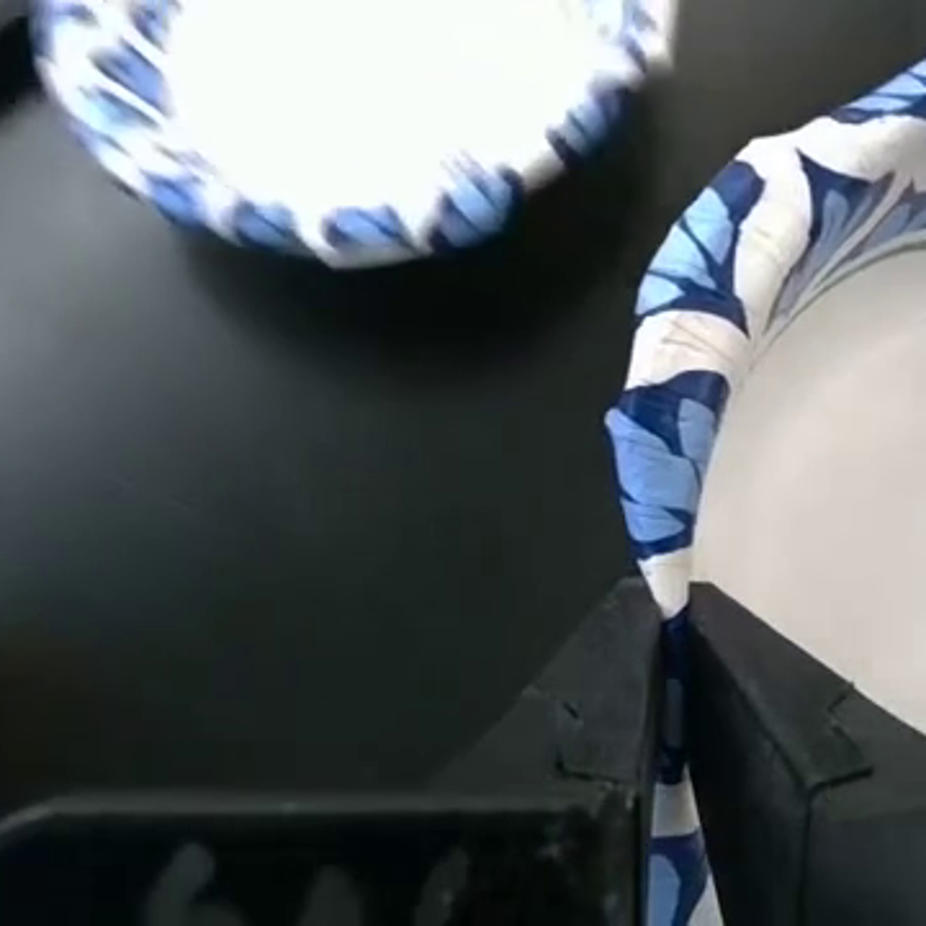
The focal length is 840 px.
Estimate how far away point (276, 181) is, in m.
0.253
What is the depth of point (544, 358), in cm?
24.2
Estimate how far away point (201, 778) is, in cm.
20.8
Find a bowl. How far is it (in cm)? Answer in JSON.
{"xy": [340, 132], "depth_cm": 26.6}
